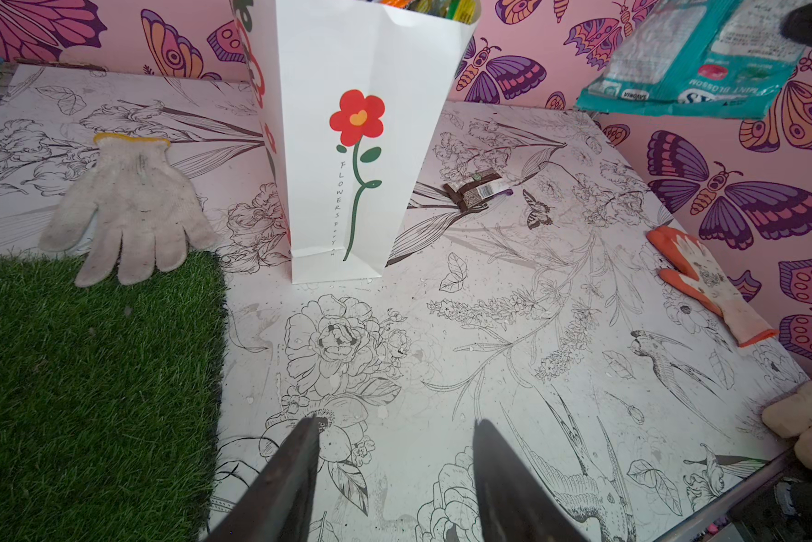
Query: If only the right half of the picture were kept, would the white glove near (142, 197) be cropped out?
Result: yes
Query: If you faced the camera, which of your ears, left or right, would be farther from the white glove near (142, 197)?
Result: left
